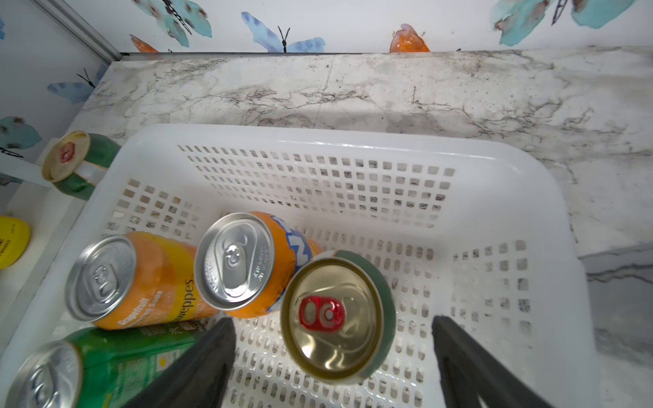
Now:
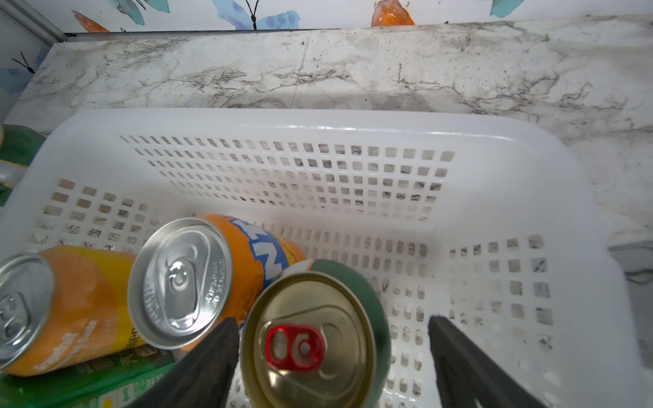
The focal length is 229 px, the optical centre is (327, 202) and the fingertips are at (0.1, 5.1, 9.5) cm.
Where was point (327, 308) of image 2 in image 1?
[347, 286]
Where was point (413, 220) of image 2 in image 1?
[421, 226]
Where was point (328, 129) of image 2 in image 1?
[351, 147]
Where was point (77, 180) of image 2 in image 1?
[141, 180]
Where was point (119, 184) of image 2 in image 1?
[171, 184]
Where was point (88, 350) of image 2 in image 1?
[153, 314]
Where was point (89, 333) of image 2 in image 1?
[156, 300]
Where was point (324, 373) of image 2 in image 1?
[344, 333]
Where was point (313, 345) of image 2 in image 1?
[335, 312]
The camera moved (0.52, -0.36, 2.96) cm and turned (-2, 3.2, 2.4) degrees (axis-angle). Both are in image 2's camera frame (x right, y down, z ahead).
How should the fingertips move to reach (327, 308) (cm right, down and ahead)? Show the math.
Match in image 1: (347, 286)
Lens distortion: small
Corrected for the turn = (347, 286) rotated by (2, -3.2, -2.4) degrees = (337, 276)
Disparity in y = 276 - 308 = -32 px
Pixels from centre = 276 - 202 = 74 px
Depth = (focal length * move down - pixels from centre * move ahead) / disparity = (229 * (-0.36) - 74 * 2.96) / (-32) = (-82.44 - 219.04) / (-32) = -301.48 / (-32) = 9.4 cm
Right of the camera ≈ 0.0 cm
Down from the camera ≈ 4.1 cm
Offset = (right, down, depth) - fingertips = (0.0, 4.1, 9.4) - (0.1, 5.1, 9.5) = (-0.1, -1.0, -0.1) cm
Would the fingertips close on that exact spot? yes
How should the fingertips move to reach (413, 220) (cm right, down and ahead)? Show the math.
Match in image 1: (421, 226)
Lens distortion: small
Corrected for the turn = (421, 226) rotated by (2, -3.2, -2.4) degrees = (407, 214)
Disparity in x = 407 - 413 = -6 px, too small to triangulate
Depth ≈ 18.9 cm
Right of the camera = (x - centre x) * depth / focal length = (413 - 327) * 18.9 / 229 = 7.1 cm
Down from the camera = (y - centre y) * depth / focal length = (220 - 202) * 18.9 / 229 = 1.5 cm
Offset = (right, down, depth) - fingertips = (7.1, 1.5, 18.9) - (0.1, 5.1, 9.5) = (7.0, -3.6, 9.4) cm
Would the fingertips close on that exact spot? no
